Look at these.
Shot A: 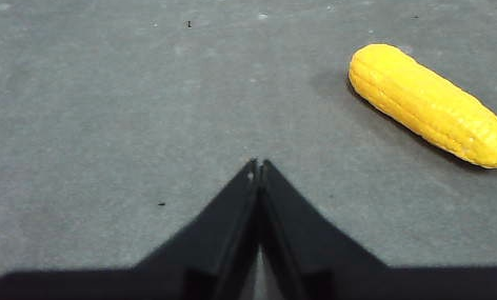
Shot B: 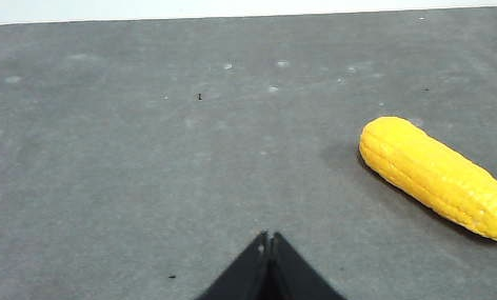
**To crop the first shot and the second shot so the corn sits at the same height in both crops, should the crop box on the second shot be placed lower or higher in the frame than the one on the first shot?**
lower

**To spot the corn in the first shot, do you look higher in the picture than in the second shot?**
yes

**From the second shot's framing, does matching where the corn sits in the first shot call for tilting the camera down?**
yes

